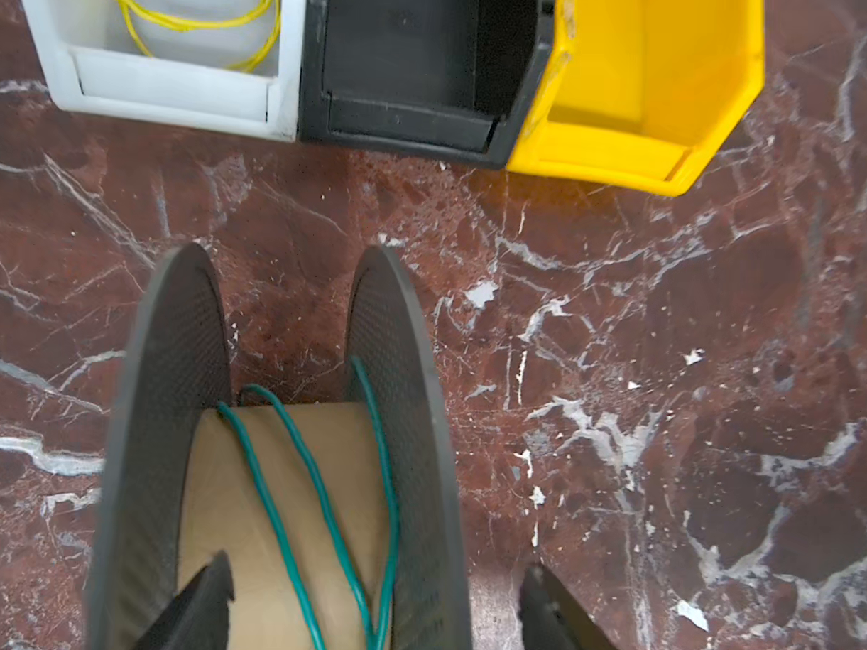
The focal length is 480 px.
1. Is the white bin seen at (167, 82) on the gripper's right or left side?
It's left for the white bin seen at (167, 82).
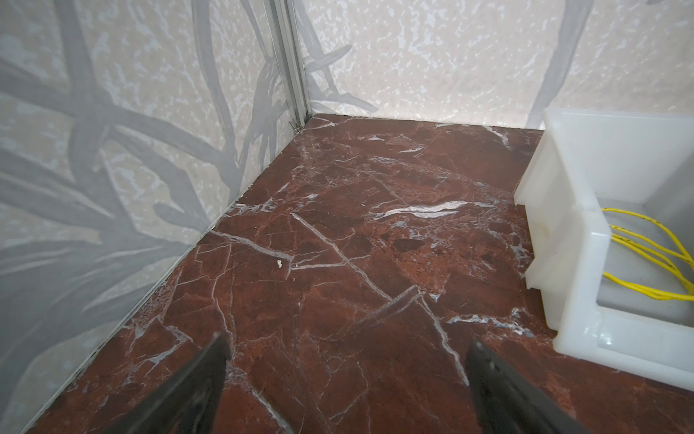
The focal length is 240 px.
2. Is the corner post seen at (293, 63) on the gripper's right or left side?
It's left for the corner post seen at (293, 63).
